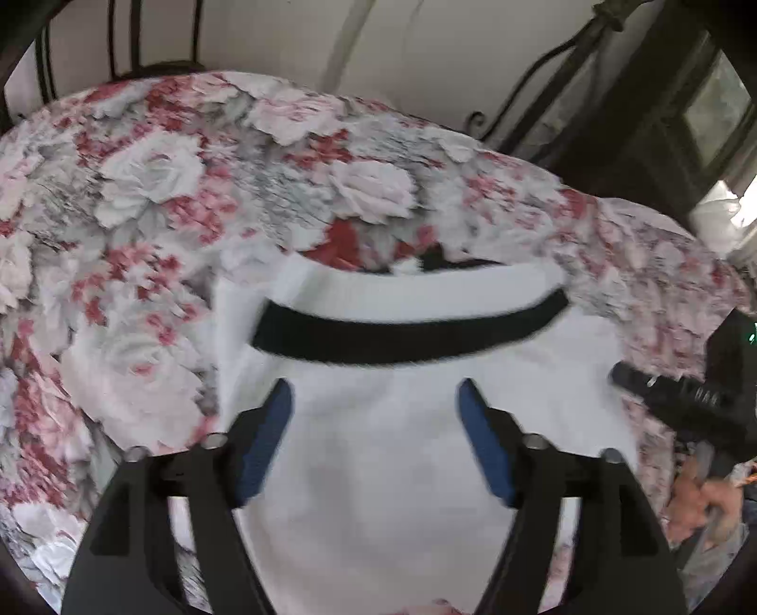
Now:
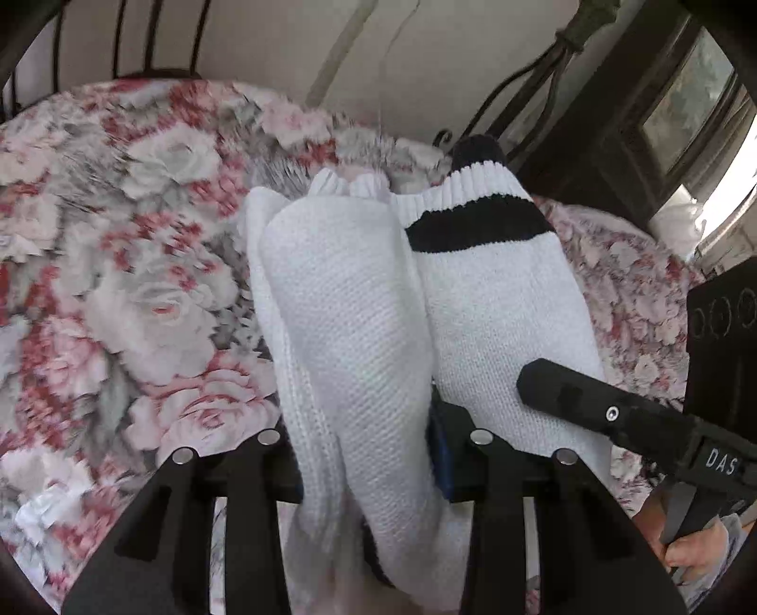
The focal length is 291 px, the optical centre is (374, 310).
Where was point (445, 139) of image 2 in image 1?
[477, 121]
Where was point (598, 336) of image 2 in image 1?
[641, 353]
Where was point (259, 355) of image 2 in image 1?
hidden
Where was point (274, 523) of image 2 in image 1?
on the gripper
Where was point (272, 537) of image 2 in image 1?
on the gripper
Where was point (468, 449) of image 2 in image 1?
on the gripper
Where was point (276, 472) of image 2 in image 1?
on the gripper
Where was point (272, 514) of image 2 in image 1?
on the gripper
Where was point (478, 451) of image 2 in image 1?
on the gripper
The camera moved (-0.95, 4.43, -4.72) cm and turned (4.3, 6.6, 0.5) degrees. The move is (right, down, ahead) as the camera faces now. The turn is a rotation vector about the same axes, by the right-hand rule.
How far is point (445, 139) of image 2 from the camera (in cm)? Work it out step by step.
Match in image 1: (477, 121)
Lens distortion: too large to triangulate
Depth ≈ 70.4 cm
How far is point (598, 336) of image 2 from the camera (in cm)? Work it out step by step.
Match in image 1: (641, 353)
Lens distortion: too large to triangulate
Depth ≈ 39.1 cm
